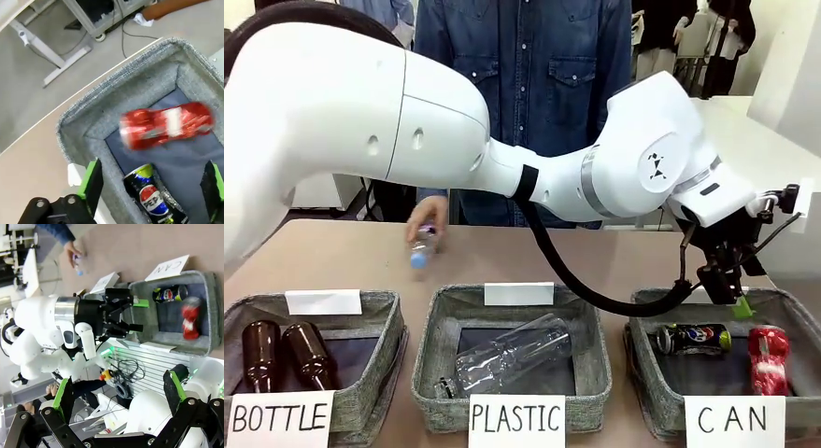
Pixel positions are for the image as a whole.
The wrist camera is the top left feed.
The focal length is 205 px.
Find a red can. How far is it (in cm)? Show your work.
Location: (167, 125)
Opposite edges: (162, 109), (170, 140)
Size in pixels = sqrt((170 - 162)^2 + (140 - 109)^2) = 32 px
Actual size ≈ 4.6 cm
Depth = focal length * actual size / size in pixels = 205 * 4.6 / 32 = 29.5 cm
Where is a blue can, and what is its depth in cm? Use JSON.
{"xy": [154, 199], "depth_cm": 26.5}
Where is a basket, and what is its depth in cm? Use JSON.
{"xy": [126, 89], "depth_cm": 30.8}
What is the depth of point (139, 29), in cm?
142.4
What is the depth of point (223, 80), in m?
0.229
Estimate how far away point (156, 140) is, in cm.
28.3
